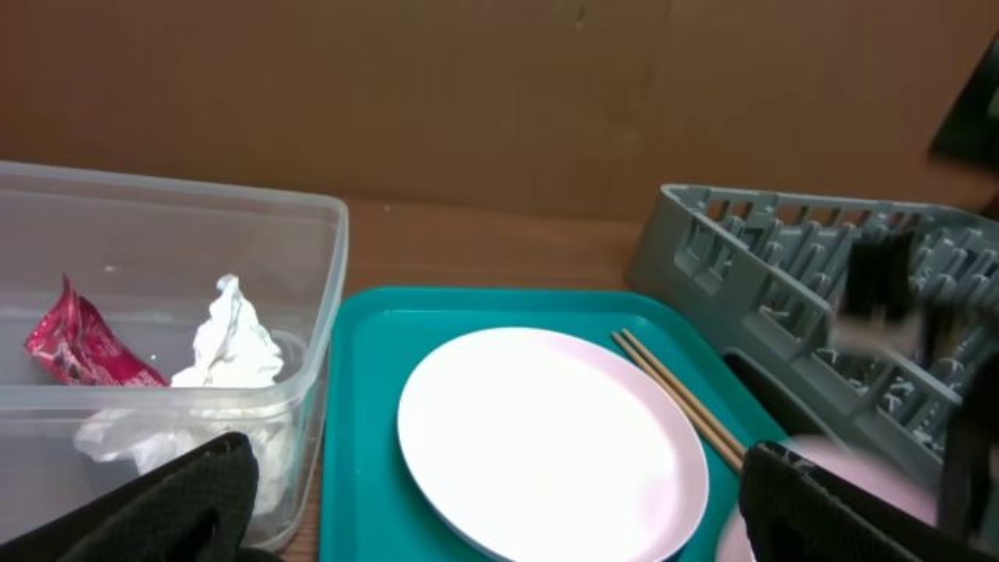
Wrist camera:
[request] Distance of the plate near x=553, y=453 from the gripper fingertips?
Options: 982 mm | 473 mm | 228 mm | 110 mm
[reply] 228 mm
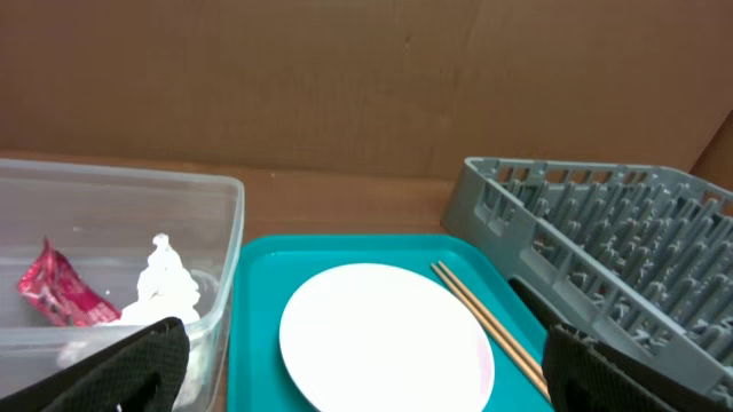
[request] Distance of the plate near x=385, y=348 from the gripper fingertips?
Options: 970 mm | 256 mm | 399 mm | 622 mm
[reply] 256 mm
